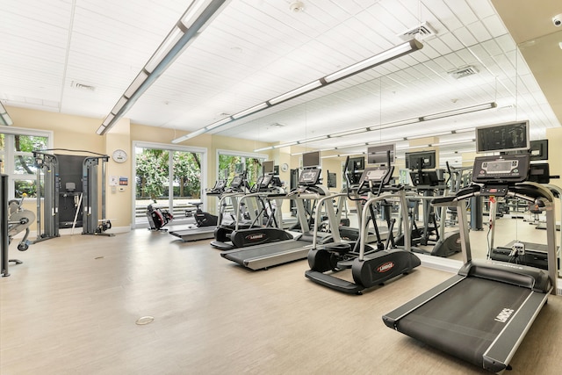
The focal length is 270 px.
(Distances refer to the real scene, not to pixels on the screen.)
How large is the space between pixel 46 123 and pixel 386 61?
866 centimetres

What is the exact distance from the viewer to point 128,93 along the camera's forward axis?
4730mm

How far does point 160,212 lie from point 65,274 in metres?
4.14

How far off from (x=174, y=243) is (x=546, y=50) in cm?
745

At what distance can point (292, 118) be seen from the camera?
815cm

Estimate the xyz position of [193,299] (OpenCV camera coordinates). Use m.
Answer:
(-0.99, 1.27, 3.00)

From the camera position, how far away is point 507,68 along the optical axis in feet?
15.6

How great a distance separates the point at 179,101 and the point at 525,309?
23.3 feet

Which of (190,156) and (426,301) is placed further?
(190,156)

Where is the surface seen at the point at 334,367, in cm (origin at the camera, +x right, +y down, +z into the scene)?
(37, 125, 185)

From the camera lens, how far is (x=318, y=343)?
83.7 inches

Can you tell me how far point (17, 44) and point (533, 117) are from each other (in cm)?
839

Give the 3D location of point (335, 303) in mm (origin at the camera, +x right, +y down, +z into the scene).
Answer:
(591, 1248, 2859)

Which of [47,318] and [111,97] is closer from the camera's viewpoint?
[47,318]

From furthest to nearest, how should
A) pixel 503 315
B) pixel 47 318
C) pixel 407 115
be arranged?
1. pixel 407 115
2. pixel 47 318
3. pixel 503 315

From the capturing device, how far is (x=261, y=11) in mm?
3312

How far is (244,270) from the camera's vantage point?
4.05 m

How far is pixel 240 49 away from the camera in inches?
165

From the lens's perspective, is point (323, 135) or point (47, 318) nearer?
point (47, 318)

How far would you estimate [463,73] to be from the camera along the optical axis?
5.09m

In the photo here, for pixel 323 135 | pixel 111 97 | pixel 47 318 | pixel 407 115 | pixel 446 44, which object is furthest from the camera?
pixel 323 135

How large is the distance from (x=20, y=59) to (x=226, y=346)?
5.67 meters

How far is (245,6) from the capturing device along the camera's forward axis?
3229 millimetres
